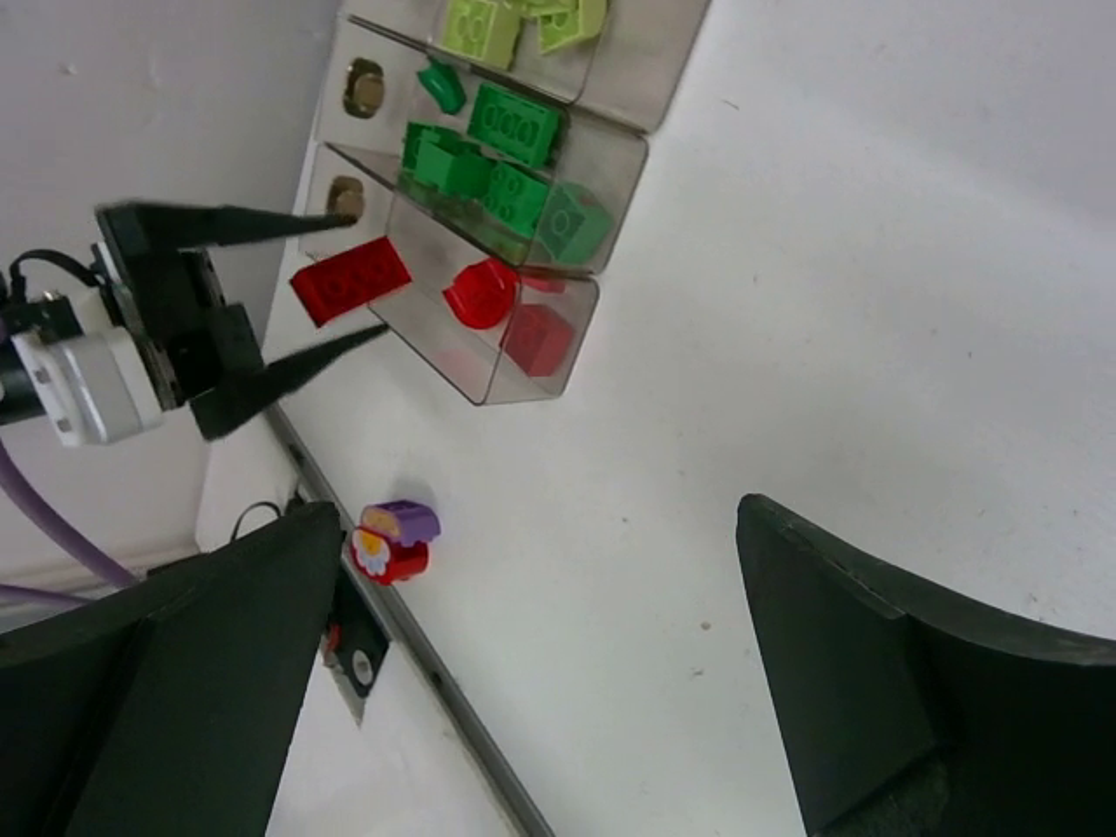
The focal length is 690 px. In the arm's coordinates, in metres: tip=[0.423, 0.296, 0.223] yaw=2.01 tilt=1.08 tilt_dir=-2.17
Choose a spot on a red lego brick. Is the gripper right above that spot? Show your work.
Red lego brick: pixel (361, 274)
Spot straight below the gripper: (868, 463)
Error right in the picture: about -0.252 m
Error up in the picture: about 0.104 m
Picture right, in the arm's axes = (cos(yaw), sin(yaw)) = (cos(2.01), sin(2.01)) = (-0.425, 0.905)
Picture up, in the arm's axes = (-sin(yaw), cos(yaw)) = (-0.905, -0.425)
Move = error right * picture right + error up * picture up = -0.252 * (-0.425, 0.905) + 0.104 * (-0.905, -0.425) = (0.013, -0.272) m
Goal = tip + move = (0.423, 0.296) + (0.013, -0.272) = (0.436, 0.024) m
Distance to move = sqrt(0.013^2 + (-0.272)^2) = 0.272 m
Lined up (within 0.02 m)? 0.272 >= 0.02, so no
